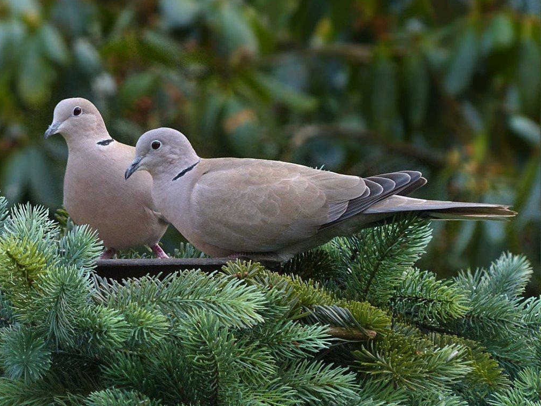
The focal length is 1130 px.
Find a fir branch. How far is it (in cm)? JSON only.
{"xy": [310, 296], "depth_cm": 84.4}
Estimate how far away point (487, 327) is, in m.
0.922
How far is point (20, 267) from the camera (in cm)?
78.8
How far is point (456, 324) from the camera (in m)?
0.931
